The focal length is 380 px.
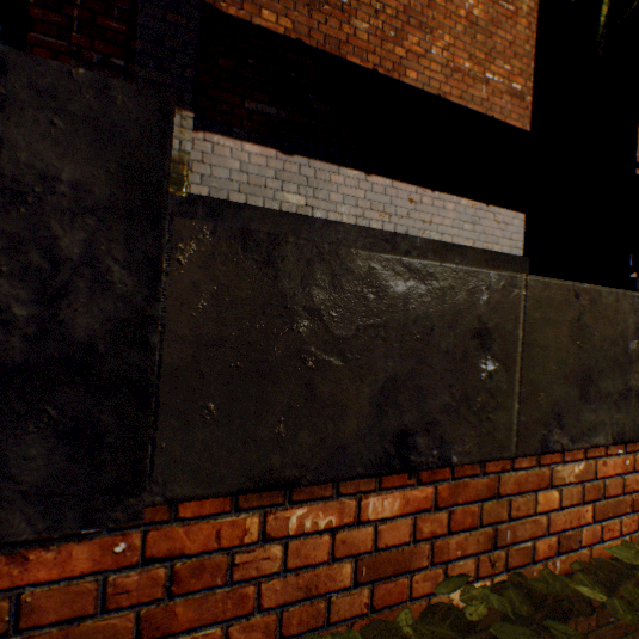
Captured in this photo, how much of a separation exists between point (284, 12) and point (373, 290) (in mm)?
3517

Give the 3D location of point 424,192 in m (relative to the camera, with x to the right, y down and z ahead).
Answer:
(1.14, -1.37, 4.09)

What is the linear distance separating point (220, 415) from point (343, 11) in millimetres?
4195

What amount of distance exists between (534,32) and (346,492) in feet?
19.9

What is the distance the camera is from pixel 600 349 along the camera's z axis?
64.5 inches

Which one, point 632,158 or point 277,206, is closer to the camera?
point 277,206

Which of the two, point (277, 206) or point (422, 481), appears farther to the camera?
point (277, 206)

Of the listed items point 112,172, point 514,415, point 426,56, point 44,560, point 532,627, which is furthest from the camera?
point 426,56

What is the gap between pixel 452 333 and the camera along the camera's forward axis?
129 cm

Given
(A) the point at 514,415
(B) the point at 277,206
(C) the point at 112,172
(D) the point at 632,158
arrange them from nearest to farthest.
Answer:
(C) the point at 112,172, (A) the point at 514,415, (B) the point at 277,206, (D) the point at 632,158

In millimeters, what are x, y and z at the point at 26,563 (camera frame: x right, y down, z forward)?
(-658, 547, 877)

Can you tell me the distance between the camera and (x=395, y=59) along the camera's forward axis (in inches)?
153

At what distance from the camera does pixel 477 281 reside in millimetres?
1330

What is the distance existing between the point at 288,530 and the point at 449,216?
3.90 meters

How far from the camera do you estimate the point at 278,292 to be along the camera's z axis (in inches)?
40.6

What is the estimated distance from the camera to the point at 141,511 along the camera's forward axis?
886mm

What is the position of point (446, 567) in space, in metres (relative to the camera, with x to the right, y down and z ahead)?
(0.46, 0.89, 1.40)

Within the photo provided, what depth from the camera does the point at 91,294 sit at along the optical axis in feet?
2.72

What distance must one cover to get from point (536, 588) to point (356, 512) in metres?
0.88

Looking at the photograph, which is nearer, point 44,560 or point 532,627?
point 44,560

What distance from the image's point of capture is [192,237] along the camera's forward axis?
93 cm

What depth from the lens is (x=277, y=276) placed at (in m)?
1.03

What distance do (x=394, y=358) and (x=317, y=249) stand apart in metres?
0.42
